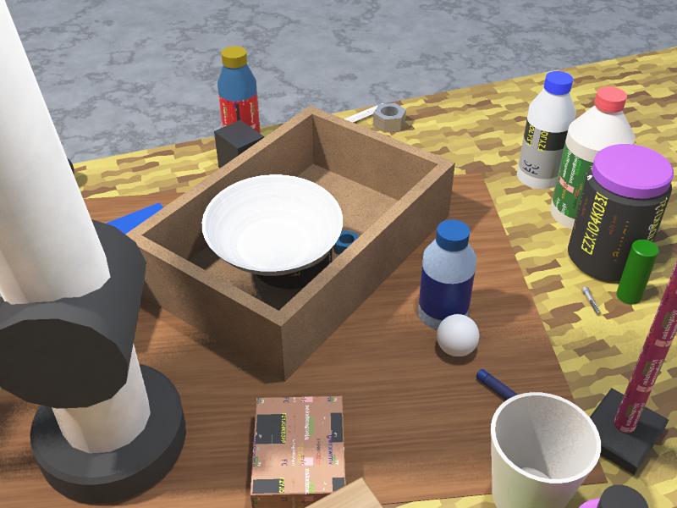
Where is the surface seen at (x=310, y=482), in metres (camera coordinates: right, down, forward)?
(-0.022, 0.179, 0.613)

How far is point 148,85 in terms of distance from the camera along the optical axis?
2366 millimetres

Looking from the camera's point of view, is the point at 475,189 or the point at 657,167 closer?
the point at 657,167

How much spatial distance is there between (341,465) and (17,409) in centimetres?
30.0

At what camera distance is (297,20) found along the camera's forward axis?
2695 mm

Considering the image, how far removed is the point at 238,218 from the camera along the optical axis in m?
0.812

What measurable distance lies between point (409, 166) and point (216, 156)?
0.263m

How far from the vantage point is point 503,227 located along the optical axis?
88.6cm

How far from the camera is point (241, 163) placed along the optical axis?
33.44 inches

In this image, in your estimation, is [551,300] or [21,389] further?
[551,300]

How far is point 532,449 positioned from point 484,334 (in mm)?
152

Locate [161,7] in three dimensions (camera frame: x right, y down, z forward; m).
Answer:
(-0.631, -0.878, 2.776)

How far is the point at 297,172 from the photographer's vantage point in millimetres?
950

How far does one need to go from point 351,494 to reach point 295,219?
330 mm

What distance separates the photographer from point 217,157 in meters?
0.963

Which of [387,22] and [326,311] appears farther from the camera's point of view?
[387,22]

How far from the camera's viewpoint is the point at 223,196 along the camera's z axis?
0.803 m
